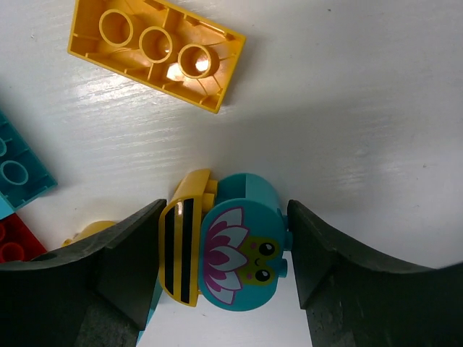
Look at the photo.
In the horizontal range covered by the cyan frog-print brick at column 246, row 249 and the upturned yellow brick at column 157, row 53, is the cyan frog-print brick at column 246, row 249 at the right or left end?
right
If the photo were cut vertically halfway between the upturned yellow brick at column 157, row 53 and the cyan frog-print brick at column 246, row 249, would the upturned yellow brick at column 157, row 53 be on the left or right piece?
left
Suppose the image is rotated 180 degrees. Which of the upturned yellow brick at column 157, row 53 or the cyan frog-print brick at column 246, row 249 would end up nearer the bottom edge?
the upturned yellow brick
